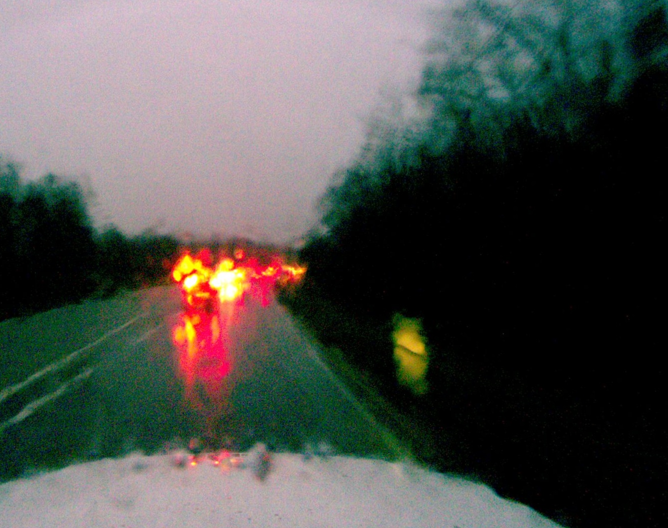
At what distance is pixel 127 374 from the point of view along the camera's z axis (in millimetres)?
6600

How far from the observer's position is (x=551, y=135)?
40.4ft

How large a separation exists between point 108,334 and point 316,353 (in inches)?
218

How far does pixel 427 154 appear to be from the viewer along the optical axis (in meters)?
23.6

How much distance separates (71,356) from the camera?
8.15 meters

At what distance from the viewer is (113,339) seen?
33.5 ft

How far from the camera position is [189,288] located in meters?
20.0

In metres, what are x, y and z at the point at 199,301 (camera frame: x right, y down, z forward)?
(-5.86, 1.58, 20.20)

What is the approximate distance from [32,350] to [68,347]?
0.68 m

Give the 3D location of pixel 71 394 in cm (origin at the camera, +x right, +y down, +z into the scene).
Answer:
(-329, 162, 553)

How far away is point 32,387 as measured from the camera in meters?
5.95

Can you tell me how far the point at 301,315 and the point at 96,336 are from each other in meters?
7.71

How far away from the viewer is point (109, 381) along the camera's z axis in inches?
253

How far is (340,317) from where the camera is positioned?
53.0ft

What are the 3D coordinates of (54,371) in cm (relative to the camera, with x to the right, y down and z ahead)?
(-453, 172, 710)
